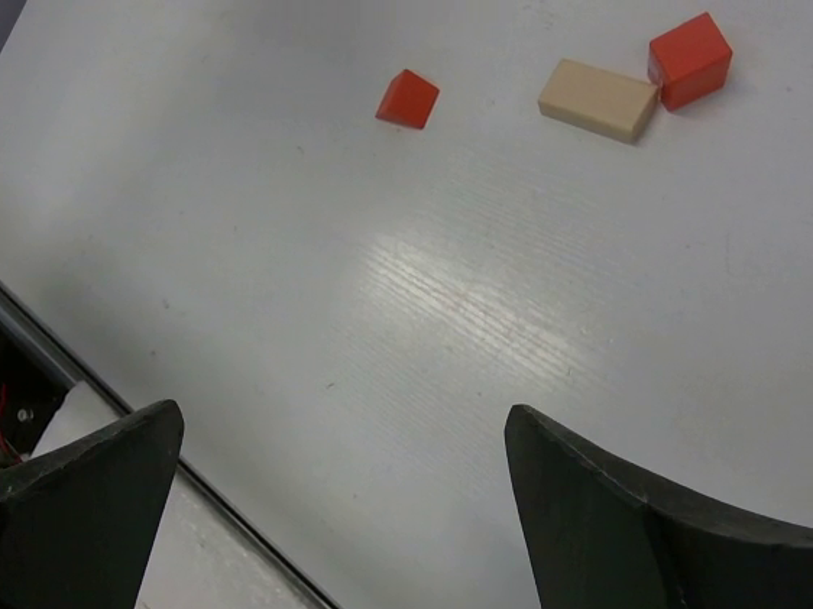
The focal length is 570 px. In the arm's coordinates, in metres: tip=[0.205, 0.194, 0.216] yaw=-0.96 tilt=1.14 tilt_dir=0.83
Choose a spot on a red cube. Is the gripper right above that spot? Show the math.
Red cube: at (690, 60)
Spot straight below the gripper: (503, 443)
Offset right in the image ≈ 0.111 m
Offset up in the image ≈ 0.188 m
Image right, in the arm's axes = (cos(yaw), sin(yaw)) = (cos(-0.96), sin(-0.96)) = (0.574, -0.819)
Image up, in the arm's axes = (-sin(yaw), cos(yaw)) = (0.819, 0.574)
Move = offset right · image right + offset up · image up = 0.111 · (0.574, -0.819) + 0.188 · (0.819, 0.574) = (0.218, 0.017) m
Goal = tip + move = (0.205, 0.194) + (0.218, 0.017) = (0.423, 0.211) m
Distance to move = √(0.218² + 0.017²) = 0.219 m
Lined up (within 0.02 m)? 0.219 ≥ 0.02, so no
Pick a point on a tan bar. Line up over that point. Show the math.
Tan bar: at (598, 100)
Spot straight below the gripper: (503, 443)
Offset right in the image ≈ 0.067 m
Offset up in the image ≈ 0.188 m
Image right, in the arm's axes = (cos(yaw), sin(yaw)) = (cos(-0.96), sin(-0.96)) = (0.574, -0.819)
Image up, in the arm's axes = (-sin(yaw), cos(yaw)) = (0.819, 0.574)
Move = offset right · image right + offset up · image up = 0.067 · (0.574, -0.819) + 0.188 · (0.819, 0.574) = (0.192, 0.053) m
Goal = tip + move = (0.205, 0.194) + (0.192, 0.053) = (0.397, 0.247) m
Distance to move = √(0.192² + 0.053²) = 0.199 m
Lined up before moving (within 0.02 m)? 0.199 ≥ 0.02, so no
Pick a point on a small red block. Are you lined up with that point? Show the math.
Small red block: at (407, 100)
Spot straight below the gripper: (503, 443)
Offset right in the image ≈ -0.048 m
Offset up in the image ≈ 0.224 m
Image right, in the arm's axes = (cos(yaw), sin(yaw)) = (cos(-0.96), sin(-0.96)) = (0.574, -0.819)
Image up, in the arm's axes = (-sin(yaw), cos(yaw)) = (0.819, 0.574)
Move = offset right · image right + offset up · image up = -0.048 · (0.574, -0.819) + 0.224 · (0.819, 0.574) = (0.156, 0.168) m
Goal = tip + move = (0.205, 0.194) + (0.156, 0.168) = (0.361, 0.362) m
Distance to move = √(0.156² + 0.168²) = 0.229 m
Lined up (within 0.02 m)? 0.229 ≥ 0.02, so no
